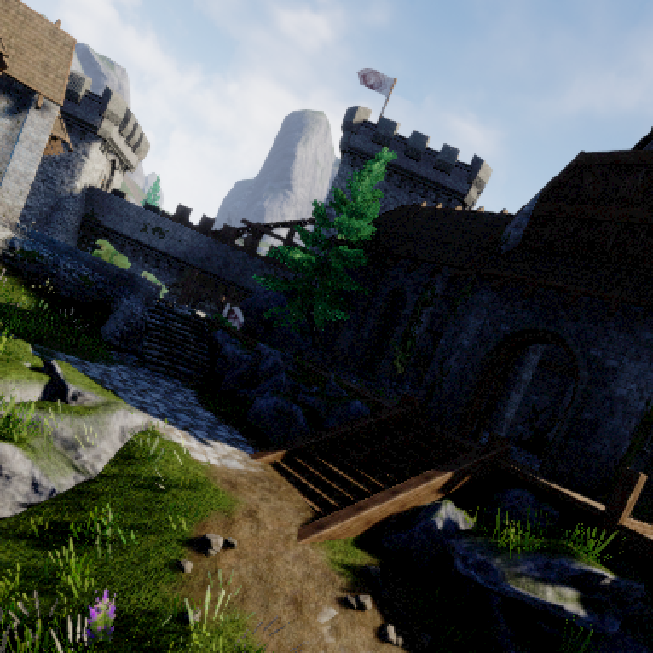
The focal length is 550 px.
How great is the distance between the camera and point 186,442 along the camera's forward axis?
11147mm

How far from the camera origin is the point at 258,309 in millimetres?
24978

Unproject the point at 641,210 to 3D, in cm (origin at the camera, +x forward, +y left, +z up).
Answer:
(1431, -829, 296)

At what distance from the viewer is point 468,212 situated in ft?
82.4

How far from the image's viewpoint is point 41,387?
985 centimetres

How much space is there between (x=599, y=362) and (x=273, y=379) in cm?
906

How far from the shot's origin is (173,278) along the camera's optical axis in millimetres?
47065

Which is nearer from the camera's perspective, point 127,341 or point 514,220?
point 514,220

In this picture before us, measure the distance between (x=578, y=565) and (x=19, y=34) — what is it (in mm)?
28712

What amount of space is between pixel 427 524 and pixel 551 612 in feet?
8.37

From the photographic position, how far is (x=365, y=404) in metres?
14.6

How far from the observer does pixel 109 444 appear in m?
9.65

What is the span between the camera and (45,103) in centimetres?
2584

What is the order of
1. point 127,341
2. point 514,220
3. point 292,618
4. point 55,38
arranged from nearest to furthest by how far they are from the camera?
point 292,618 → point 514,220 → point 127,341 → point 55,38

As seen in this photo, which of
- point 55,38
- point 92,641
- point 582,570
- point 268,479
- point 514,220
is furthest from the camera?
point 55,38

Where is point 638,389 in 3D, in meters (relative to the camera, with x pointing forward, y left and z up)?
(12.61, -7.59, -1.55)

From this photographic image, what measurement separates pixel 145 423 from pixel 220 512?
2.74 meters

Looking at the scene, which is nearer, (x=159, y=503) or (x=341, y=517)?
(x=159, y=503)

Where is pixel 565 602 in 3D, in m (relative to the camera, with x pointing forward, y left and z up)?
(8.08, -3.92, -4.53)

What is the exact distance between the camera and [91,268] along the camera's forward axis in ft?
77.5

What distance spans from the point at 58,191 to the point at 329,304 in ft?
104

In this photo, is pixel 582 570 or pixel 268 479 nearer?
pixel 582 570

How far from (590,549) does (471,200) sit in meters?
37.4
